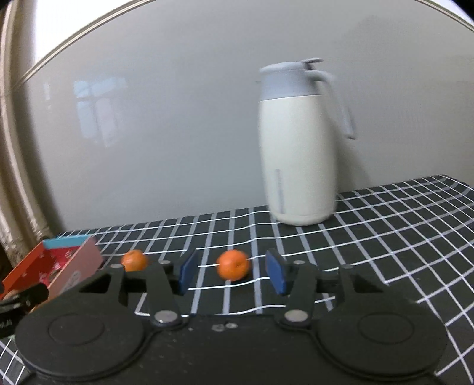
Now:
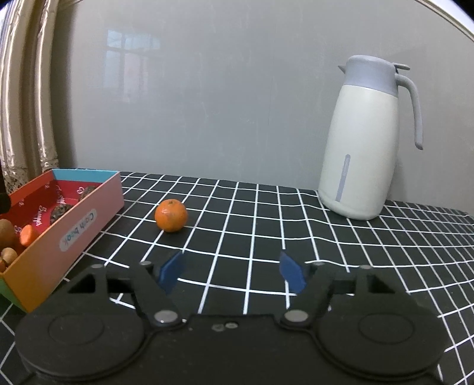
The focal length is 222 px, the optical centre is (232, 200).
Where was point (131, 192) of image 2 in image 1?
[109, 246]
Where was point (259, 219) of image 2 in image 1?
[212, 249]
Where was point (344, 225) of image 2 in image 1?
[294, 234]
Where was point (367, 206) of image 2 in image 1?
[313, 210]
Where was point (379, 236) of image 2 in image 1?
[332, 236]
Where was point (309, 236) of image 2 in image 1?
[256, 255]
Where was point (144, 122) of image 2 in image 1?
[109, 180]
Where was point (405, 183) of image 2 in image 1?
[365, 169]
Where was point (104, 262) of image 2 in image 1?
hidden
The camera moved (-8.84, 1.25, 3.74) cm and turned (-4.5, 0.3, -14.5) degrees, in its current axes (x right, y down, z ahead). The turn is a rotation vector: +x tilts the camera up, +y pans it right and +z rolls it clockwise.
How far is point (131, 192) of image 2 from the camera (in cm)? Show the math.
Same point in image 1: (109, 246)
Lens distortion: too large to triangulate
Depth ≈ 36.7 cm
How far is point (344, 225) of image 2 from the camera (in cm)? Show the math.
Same point in image 1: (294, 234)
Lens distortion: too large to triangulate
Depth ≈ 30.7 cm
